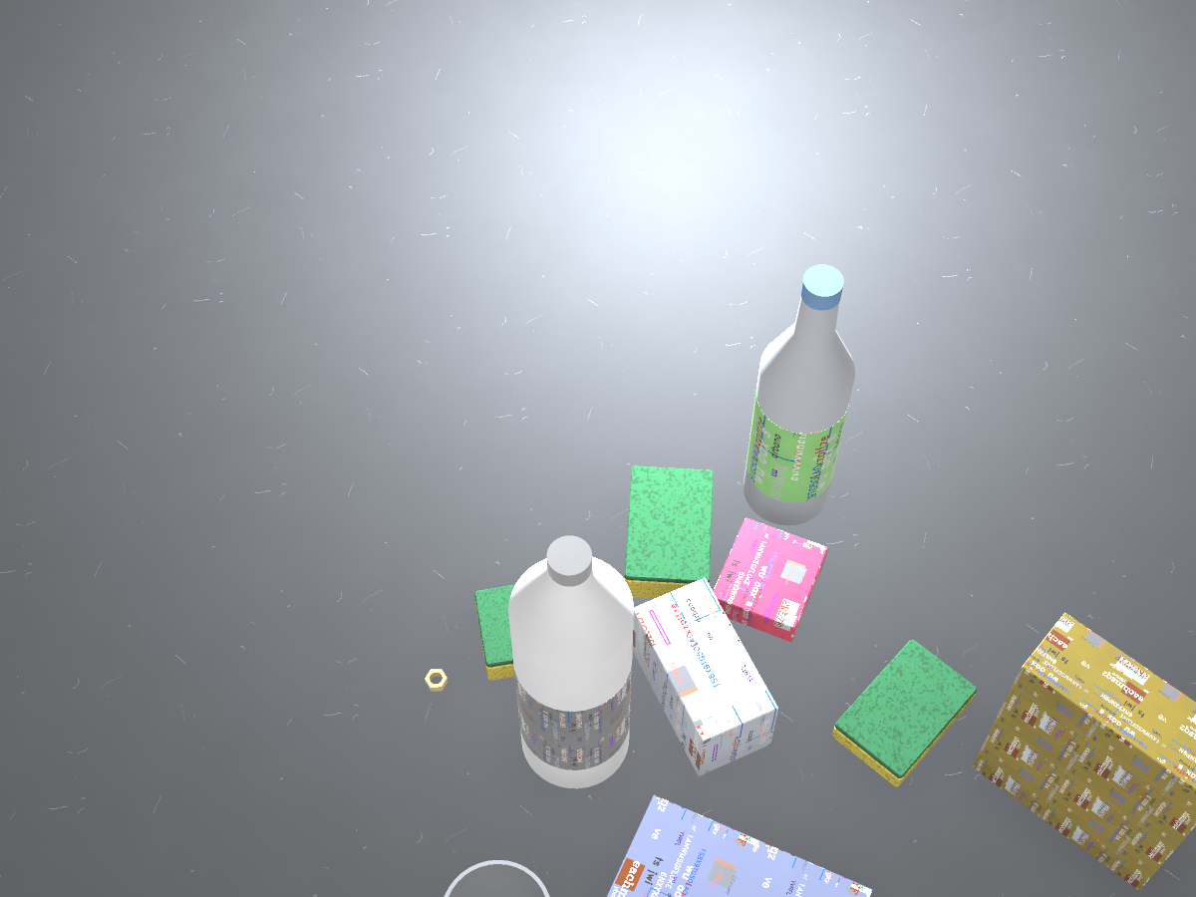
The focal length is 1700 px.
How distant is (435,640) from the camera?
143.7 cm

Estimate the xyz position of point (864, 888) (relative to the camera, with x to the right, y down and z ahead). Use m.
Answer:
(0.204, 0.336, 1.303)

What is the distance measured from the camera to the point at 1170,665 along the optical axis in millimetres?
1424

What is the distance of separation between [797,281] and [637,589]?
0.376 m

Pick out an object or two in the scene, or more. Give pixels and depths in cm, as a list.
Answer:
- box [1097, 750]: 122.0 cm

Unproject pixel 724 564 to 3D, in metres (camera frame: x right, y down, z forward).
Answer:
(0.109, 0.100, 1.475)

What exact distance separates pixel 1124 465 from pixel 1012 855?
0.387m

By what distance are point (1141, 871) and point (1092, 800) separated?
7.6 cm

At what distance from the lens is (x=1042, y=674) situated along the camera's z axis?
1.210 metres

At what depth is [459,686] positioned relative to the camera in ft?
4.641

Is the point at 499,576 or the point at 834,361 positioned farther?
the point at 499,576

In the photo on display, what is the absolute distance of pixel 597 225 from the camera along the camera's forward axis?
1.675 meters

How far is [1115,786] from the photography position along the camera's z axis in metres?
1.237

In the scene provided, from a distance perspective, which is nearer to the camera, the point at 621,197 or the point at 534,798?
the point at 534,798

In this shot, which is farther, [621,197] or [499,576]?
[621,197]

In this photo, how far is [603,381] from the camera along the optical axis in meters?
1.577

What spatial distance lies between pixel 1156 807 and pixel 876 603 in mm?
313

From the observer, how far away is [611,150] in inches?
67.97
